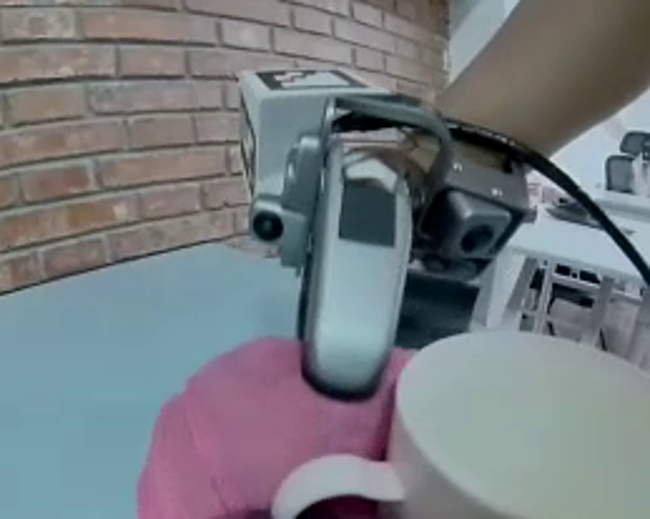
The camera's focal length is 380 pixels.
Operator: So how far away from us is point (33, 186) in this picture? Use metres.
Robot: 0.452
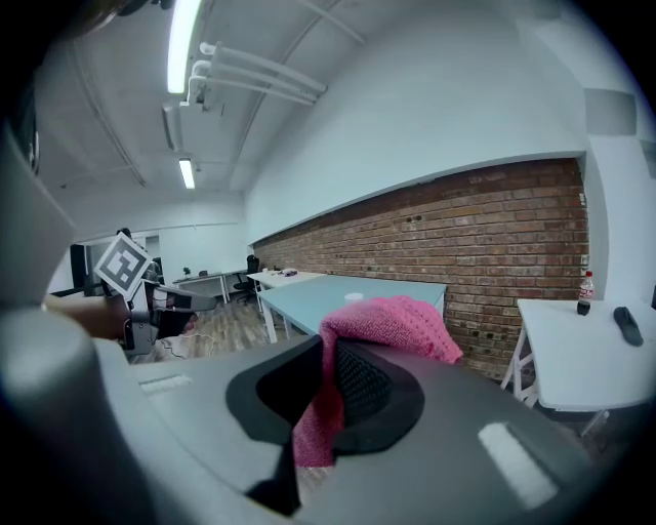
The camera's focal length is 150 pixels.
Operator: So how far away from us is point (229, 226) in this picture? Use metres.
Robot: 4.228
